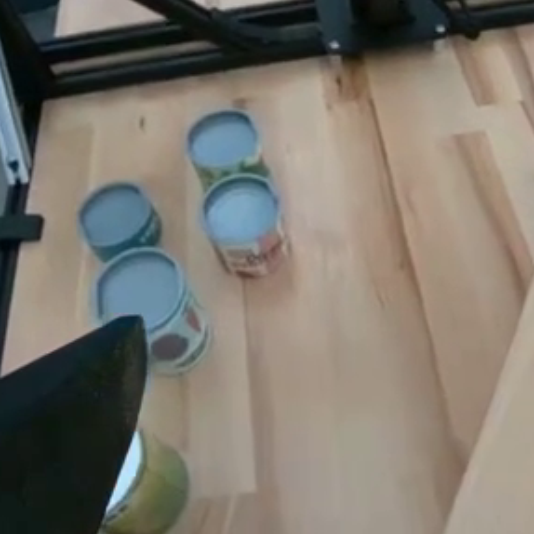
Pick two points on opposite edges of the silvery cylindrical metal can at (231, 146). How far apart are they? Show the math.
True size: about 6.0 cm
Edges: (189, 157), (259, 140)
Size in the image = sqrt((259 - 189)^2 + (157 - 140)^2) = 72 px
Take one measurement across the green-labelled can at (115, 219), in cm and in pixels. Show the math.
True size: about 6.2 cm
Edges: (83, 230), (153, 207)
Size in the image = sqrt((153 - 83)^2 + (230 - 207)^2) = 74 px
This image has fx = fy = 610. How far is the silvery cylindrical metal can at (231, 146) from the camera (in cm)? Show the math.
Distance = focal length * true size / size in the image = 610 * 6.0 / 72 = 50.8 cm
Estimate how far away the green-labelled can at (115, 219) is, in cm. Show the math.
Distance = focal length * true size / size in the image = 610 * 6.2 / 74 = 51.1 cm
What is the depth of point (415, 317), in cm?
46.3
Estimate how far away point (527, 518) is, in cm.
25.3
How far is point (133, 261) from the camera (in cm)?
42.2
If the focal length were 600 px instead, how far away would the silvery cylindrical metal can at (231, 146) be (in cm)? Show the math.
Distance = focal length * true size / size in the image = 600 * 6.0 / 72 = 50.0 cm
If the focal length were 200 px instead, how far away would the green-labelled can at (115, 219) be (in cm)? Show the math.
Distance = focal length * true size / size in the image = 200 * 6.2 / 74 = 16.8 cm
